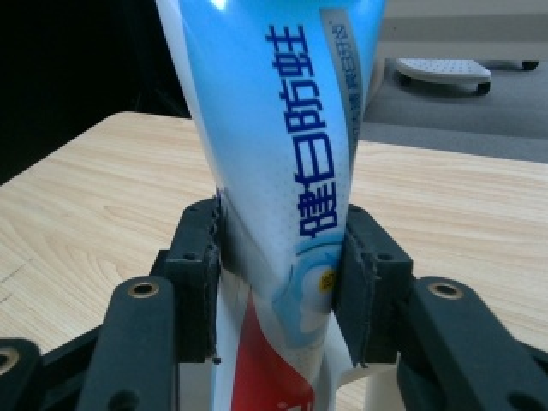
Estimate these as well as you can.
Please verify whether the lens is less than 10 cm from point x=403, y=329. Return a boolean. true
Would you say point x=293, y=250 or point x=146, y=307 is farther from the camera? point x=293, y=250
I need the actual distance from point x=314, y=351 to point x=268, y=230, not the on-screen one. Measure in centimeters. 3.5 cm
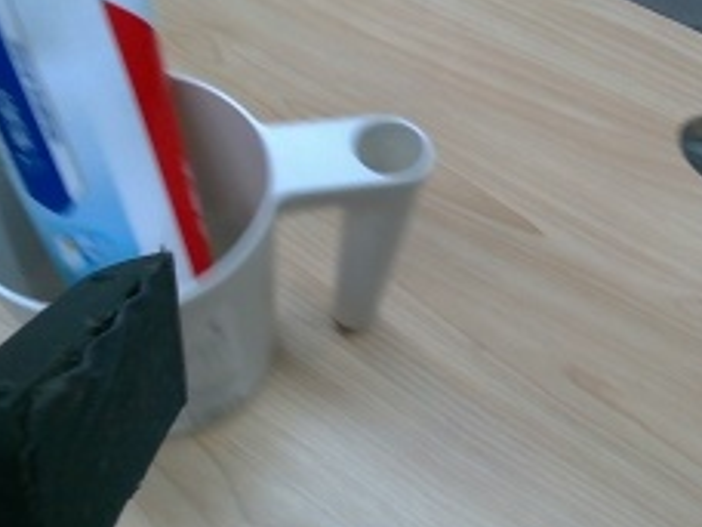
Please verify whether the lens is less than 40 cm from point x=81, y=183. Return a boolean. true
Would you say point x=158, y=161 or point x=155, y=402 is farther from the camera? point x=158, y=161
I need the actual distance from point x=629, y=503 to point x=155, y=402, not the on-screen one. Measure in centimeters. 19.8 cm
